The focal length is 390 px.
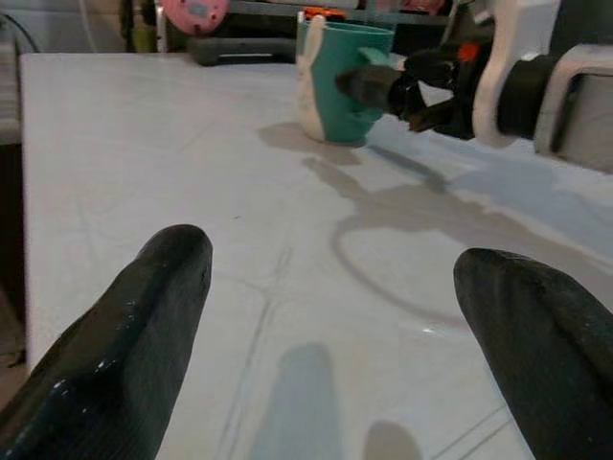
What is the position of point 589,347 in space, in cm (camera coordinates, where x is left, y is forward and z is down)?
(-4.4, 6.1, 1.8)

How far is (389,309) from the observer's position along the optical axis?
0.181 metres

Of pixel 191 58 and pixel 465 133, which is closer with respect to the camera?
pixel 465 133

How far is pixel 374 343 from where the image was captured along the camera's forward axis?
0.163 meters

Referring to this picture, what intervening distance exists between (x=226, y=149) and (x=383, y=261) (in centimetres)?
17.9

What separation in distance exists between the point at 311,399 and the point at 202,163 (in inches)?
8.33

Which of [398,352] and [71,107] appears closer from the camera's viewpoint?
[398,352]

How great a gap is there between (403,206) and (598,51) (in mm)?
131

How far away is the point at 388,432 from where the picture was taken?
0.428 feet

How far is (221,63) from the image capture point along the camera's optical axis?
611 millimetres

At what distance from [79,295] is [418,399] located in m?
0.147

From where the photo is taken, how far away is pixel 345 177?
299 millimetres

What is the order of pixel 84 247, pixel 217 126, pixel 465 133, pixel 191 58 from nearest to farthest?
pixel 84 247, pixel 465 133, pixel 217 126, pixel 191 58

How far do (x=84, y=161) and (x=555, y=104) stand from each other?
0.305 m

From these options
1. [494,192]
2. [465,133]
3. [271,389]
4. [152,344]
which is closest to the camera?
[152,344]

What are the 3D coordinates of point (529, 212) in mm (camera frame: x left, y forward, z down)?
(-159, 280, -13)

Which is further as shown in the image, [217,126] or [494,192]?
[217,126]

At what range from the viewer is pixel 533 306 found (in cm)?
7.3

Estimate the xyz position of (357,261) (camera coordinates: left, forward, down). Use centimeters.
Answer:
(-2.6, 21.0, 1.7)

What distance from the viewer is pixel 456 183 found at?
31.0cm

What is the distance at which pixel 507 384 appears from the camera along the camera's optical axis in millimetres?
80

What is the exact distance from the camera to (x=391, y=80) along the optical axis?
10.27 inches

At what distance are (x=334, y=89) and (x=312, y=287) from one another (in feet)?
0.619
